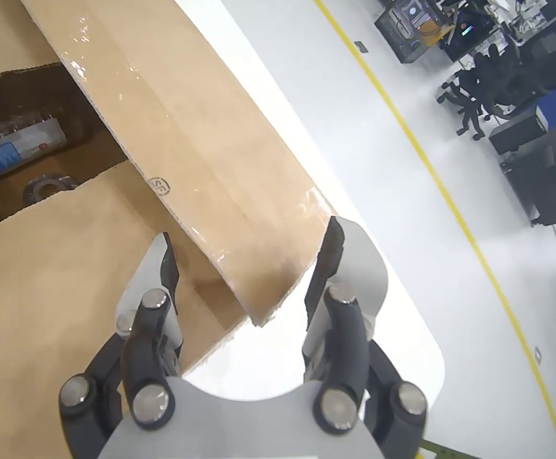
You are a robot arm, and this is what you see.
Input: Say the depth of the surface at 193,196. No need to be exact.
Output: roughly 12 cm
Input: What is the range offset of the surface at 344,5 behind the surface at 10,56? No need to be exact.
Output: roughly 198 cm
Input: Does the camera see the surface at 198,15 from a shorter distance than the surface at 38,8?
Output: no
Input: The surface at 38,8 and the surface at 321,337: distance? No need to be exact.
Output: roughly 21 cm
